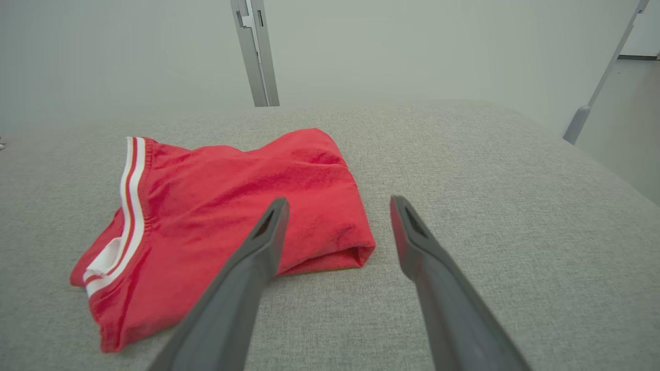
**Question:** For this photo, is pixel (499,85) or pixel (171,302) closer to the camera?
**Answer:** pixel (171,302)

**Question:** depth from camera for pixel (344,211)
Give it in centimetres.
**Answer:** 18.9 cm

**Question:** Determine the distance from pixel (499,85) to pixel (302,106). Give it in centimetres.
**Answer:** 63.8 cm

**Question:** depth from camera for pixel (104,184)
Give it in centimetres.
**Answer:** 27.4 cm

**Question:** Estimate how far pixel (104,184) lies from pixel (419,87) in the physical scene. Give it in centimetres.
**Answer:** 74.6 cm

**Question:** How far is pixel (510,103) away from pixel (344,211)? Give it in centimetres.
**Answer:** 83.0 cm

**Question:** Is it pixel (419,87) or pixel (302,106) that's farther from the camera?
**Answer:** pixel (419,87)

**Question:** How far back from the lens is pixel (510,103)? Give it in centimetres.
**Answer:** 76.2 cm

